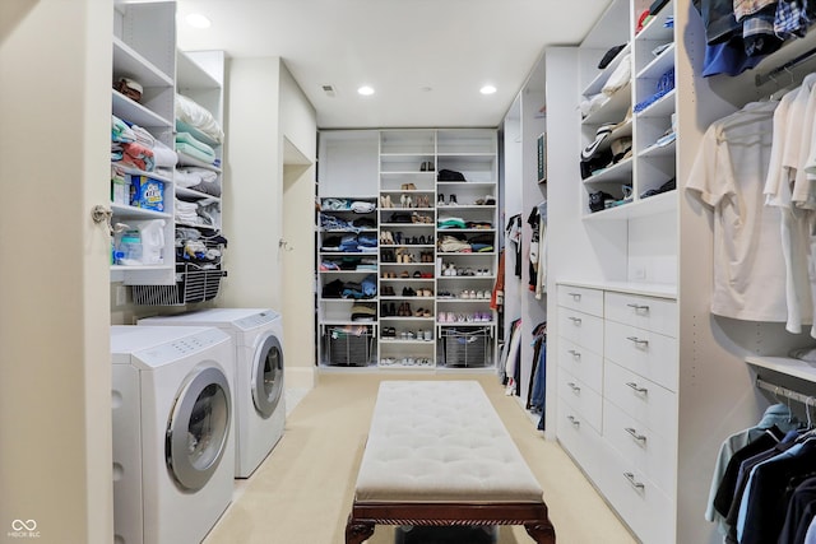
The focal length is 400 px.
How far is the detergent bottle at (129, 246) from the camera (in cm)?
190.2
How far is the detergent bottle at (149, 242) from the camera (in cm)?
198.1
